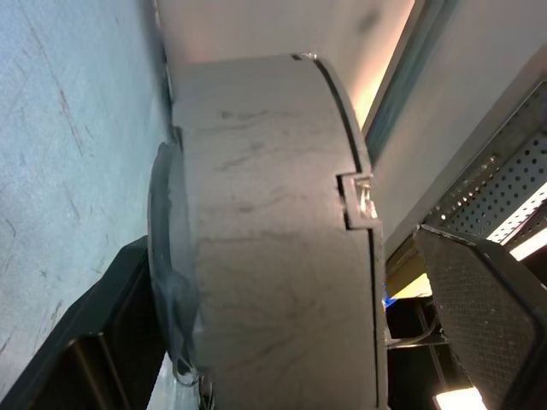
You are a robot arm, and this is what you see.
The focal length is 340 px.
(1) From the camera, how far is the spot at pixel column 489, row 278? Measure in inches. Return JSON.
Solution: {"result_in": 2.8}
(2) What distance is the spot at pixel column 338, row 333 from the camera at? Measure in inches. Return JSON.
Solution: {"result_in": 2.4}
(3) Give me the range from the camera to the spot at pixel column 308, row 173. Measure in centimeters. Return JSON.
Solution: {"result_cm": 6.2}
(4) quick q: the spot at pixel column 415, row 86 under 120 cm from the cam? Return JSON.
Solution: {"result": true}
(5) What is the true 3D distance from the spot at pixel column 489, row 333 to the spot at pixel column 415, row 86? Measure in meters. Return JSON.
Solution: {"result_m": 0.558}
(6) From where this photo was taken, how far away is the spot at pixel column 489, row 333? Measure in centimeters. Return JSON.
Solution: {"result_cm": 7.0}
